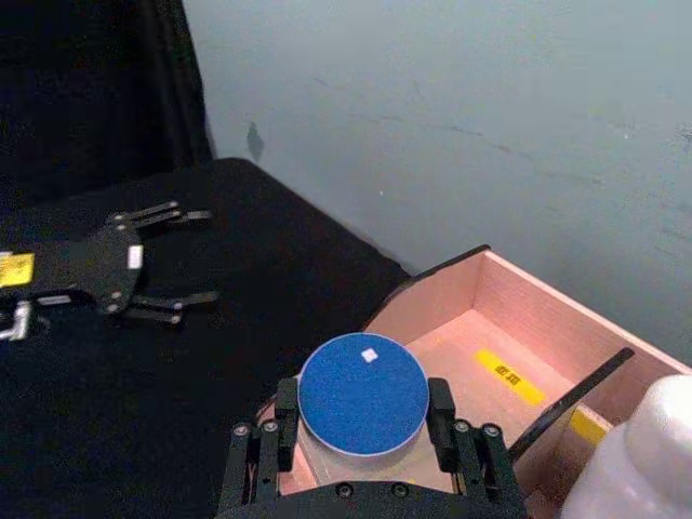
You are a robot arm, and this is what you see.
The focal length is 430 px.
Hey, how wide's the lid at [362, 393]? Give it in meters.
Something like 0.046 meters.

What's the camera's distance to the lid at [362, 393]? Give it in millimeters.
Close to 151 millimeters.

